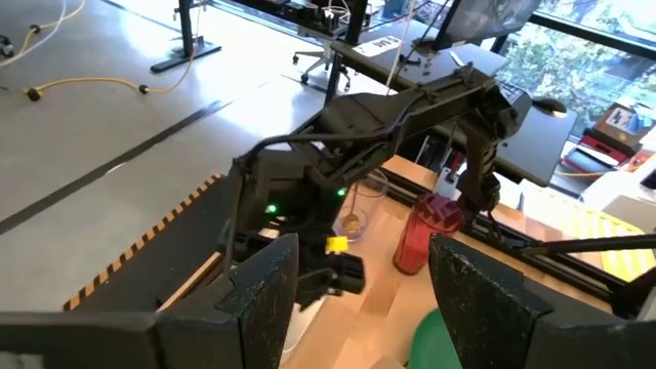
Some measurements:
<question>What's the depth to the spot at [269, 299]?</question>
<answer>I'd estimate 2.9 in.</answer>
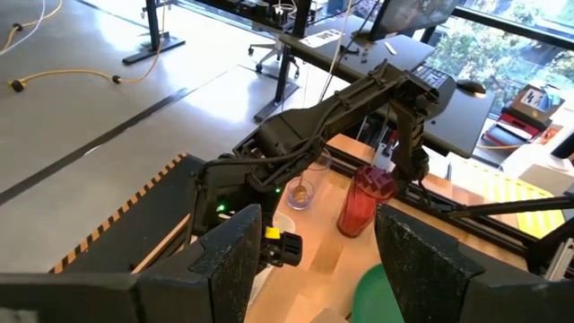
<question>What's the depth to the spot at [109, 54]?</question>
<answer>I'd estimate 102.0 in.</answer>
